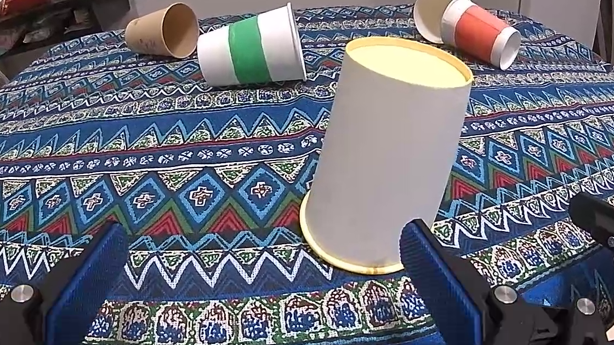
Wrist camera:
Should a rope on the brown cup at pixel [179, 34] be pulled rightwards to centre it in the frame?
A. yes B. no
A
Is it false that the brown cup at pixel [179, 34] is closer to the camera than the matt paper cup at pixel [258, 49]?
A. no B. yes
B
